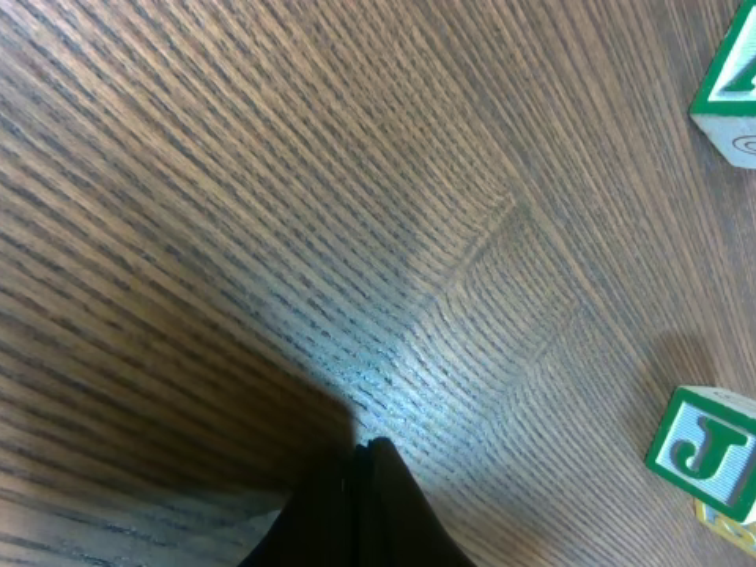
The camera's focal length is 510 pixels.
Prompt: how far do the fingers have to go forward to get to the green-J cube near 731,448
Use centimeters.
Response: 4 cm

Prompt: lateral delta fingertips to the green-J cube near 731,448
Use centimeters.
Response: 11 cm to the right

